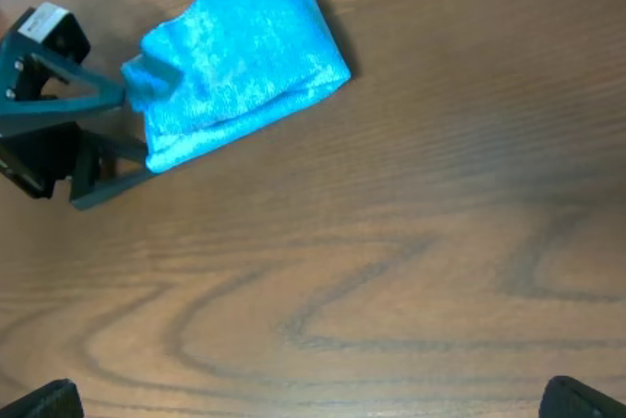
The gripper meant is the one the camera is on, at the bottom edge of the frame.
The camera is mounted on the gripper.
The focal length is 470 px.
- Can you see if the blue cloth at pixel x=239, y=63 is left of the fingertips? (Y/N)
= Y
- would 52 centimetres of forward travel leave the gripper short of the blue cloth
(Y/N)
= N
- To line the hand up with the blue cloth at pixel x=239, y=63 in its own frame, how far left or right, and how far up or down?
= left 4.9 centimetres, then up 4.7 centimetres
